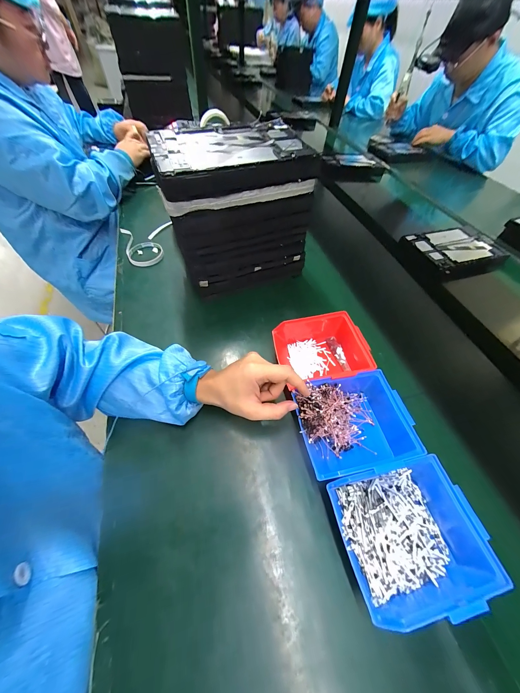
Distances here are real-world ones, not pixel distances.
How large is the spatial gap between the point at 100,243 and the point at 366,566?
1.026 m

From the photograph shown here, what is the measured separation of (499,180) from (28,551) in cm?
165.1

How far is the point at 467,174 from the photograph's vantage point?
101.4 centimetres

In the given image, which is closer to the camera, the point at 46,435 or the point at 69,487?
the point at 46,435

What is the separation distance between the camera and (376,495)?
0.295m

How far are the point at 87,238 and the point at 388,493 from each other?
1.028 m

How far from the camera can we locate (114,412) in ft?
1.170

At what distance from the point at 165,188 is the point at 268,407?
334 mm

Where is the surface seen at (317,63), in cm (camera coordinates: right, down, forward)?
(37.9, -186.2, 156.8)

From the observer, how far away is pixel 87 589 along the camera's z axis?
0.286 metres

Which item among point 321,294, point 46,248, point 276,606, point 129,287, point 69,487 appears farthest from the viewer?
point 46,248

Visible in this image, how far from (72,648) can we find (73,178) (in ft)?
2.958

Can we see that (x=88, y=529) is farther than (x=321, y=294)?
No

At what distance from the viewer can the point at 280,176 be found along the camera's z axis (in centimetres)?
37.0

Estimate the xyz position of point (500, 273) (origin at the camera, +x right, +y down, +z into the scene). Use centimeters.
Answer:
(70.6, -21.5, 69.9)

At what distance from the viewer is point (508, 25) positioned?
80.3 centimetres

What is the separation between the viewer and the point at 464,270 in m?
0.606

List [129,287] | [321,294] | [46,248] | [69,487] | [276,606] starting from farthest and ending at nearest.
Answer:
[46,248], [321,294], [129,287], [69,487], [276,606]

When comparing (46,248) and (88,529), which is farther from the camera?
(46,248)

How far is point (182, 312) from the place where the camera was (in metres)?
0.500

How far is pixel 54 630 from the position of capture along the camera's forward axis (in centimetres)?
25.1

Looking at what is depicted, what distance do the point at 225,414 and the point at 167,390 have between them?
98mm

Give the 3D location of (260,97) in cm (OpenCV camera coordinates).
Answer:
(0.7, -186.1, 178.3)
